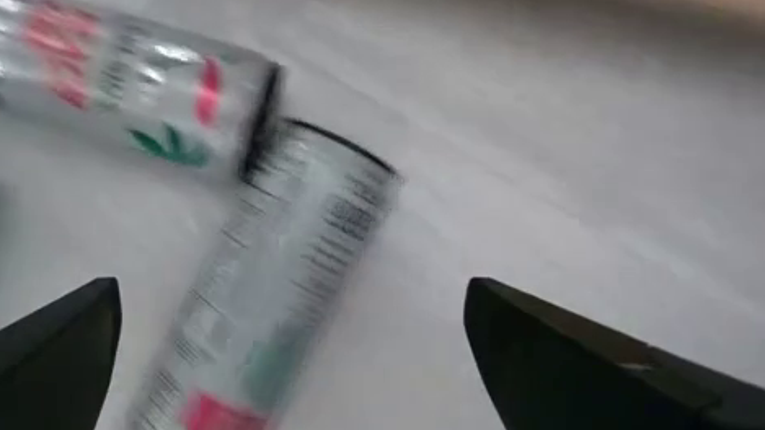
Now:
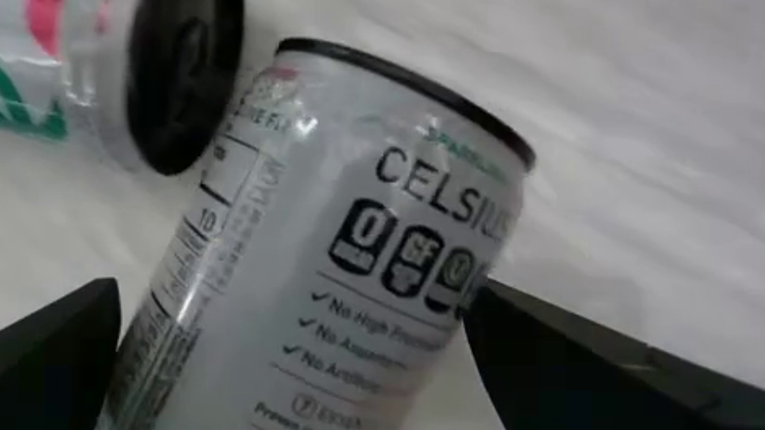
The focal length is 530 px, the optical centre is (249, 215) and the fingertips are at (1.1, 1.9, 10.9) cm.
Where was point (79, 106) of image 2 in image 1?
[216, 152]
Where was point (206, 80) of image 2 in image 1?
[260, 137]
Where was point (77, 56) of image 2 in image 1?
[220, 130]
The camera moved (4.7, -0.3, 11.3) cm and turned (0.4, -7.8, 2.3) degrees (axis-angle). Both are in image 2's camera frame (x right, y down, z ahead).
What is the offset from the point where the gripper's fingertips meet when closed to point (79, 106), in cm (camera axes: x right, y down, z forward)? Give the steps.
In image 1: (216, 152)
Lens distortion: small
Without the rotation = (216, 152) rotated by (-0.4, 7.8, -2.3) degrees = (286, 156)
Disparity in x = 286 - 79 = 207 px
Pixels from centre = 286 - 249 = 37 px
Depth = (focal length * move right - pixels from centre * move ahead) / disparity = (530 * 4.7 - 37 * 11.3) / 207 = (2491 - 418.1) / 207 = 2072.9 / 207 = 10.0 cm
Right of the camera = (x - centre x) * depth / focal length = (79 - 249) * 10.0 / 530 = -3.2 cm
Down from the camera = (y - centre y) * depth / focal length = (106 - 215) * 10.0 / 530 = -2.1 cm
Offset = (right, down, depth) - fingertips = (-3.2, -2.1, 10.0) - (1.1, 1.9, 10.9) = (-4.3, -4.0, -0.9) cm
Would closing now pinch that exact spot? no
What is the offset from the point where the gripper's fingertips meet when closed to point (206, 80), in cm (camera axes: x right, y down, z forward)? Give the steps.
In image 1: (260, 137)
Lens distortion: small
Without the rotation = (260, 137) rotated by (-0.4, 7.8, -2.3) degrees = (330, 138)
Disparity in x = 330 - 206 = 124 px
Pixels from centre = 330 - 249 = 81 px
Depth = (focal length * move right - pixels from centre * move ahead) / disparity = (530 * 4.7 - 81 * 11.3) / 124 = (2491 - 915.3) / 124 = 1575.7 / 124 = 12.7 cm
Right of the camera = (x - centre x) * depth / focal length = (206 - 249) * 12.7 / 530 = -1.0 cm
Down from the camera = (y - centre y) * depth / focal length = (80 - 215) * 12.7 / 530 = -3.2 cm
Offset = (right, down, depth) - fingertips = (-1.0, -3.2, 12.7) - (1.1, 1.9, 10.9) = (-2.1, -5.1, 1.8) cm
Would closing now pinch that exact spot? no
